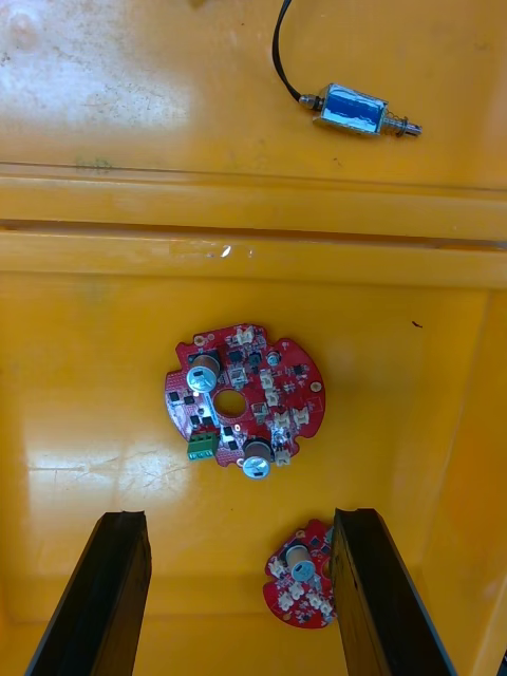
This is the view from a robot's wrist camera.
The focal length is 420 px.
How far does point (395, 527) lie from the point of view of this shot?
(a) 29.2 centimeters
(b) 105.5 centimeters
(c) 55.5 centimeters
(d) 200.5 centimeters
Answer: (a) 29.2 centimeters
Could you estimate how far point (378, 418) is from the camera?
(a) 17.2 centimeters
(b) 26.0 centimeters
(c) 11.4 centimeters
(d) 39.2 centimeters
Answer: (b) 26.0 centimeters
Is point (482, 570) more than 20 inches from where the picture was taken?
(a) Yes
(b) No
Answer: (b) No
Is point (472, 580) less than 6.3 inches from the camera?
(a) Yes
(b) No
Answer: (b) No
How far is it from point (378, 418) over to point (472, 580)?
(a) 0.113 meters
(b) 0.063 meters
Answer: (a) 0.113 meters
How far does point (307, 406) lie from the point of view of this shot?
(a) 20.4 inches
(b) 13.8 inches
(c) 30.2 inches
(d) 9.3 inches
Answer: (d) 9.3 inches
